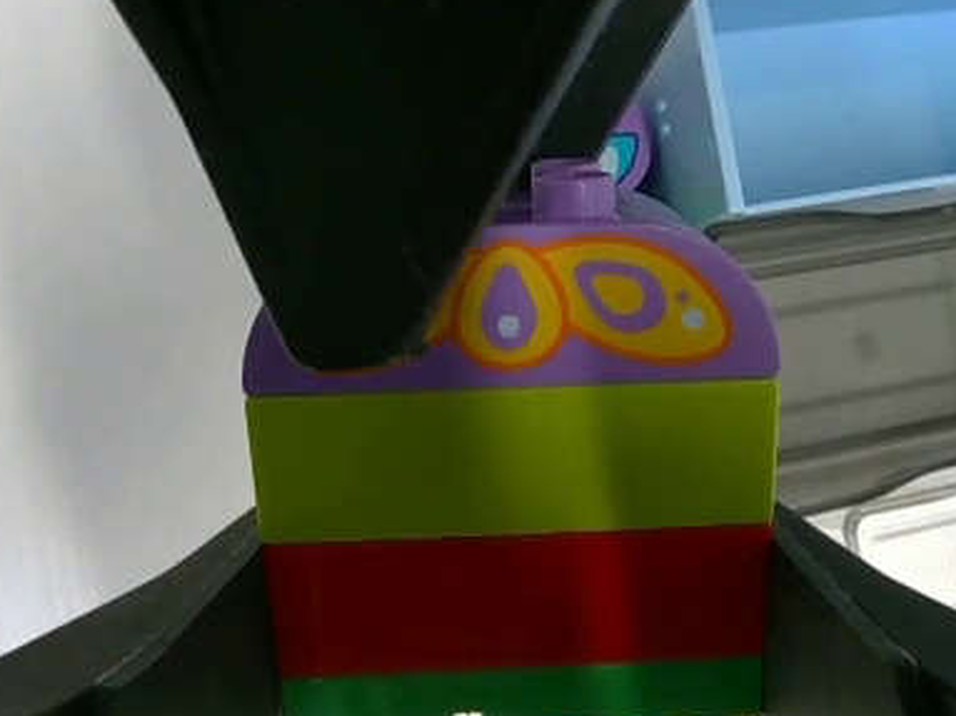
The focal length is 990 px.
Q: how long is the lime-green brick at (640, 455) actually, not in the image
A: 6.2 centimeters.
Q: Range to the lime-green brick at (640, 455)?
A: 11.8 centimeters.
